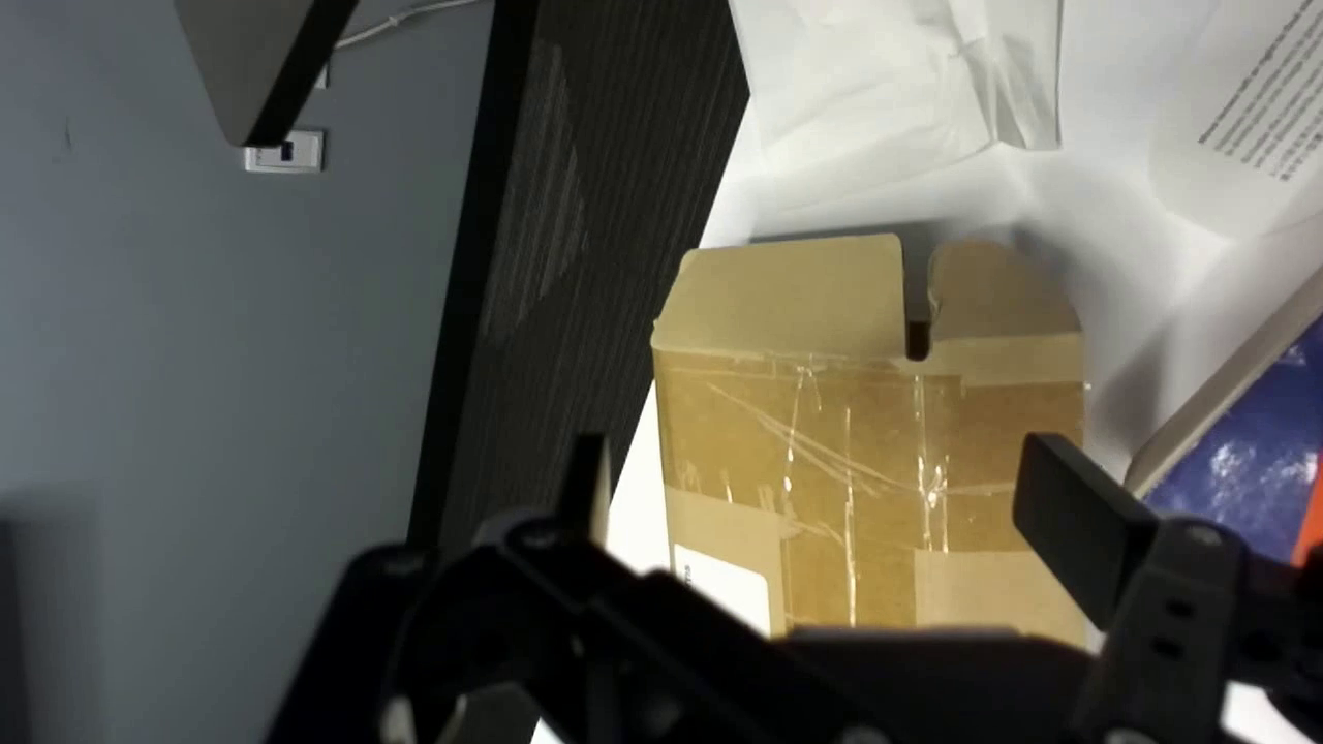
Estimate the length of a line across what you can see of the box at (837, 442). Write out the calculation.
Physical span ≈ 13.7 cm
Opposite edges: (660, 448), (1081, 436)
Apparent span = √((1081 − 660)² + (448 − 436)²) = 421 px
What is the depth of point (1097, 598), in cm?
13.1
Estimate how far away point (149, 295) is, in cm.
117.9
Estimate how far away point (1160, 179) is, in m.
0.225
